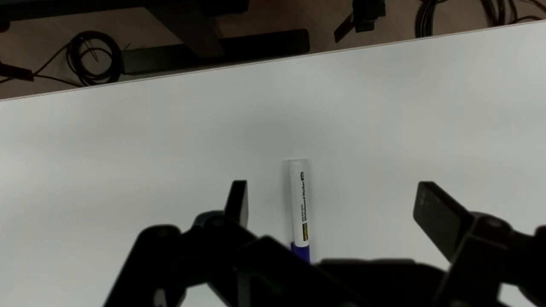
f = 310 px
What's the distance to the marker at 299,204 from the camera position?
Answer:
It's roughly 340 mm from the lens.
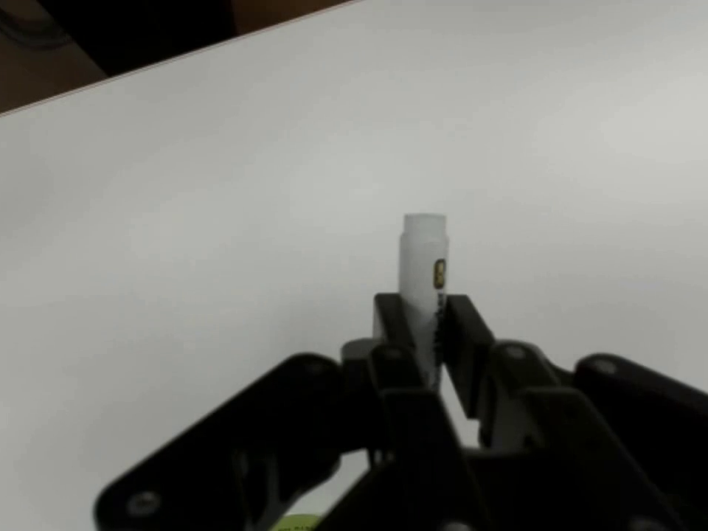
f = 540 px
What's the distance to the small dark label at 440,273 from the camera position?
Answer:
It's roughly 162 mm from the lens.
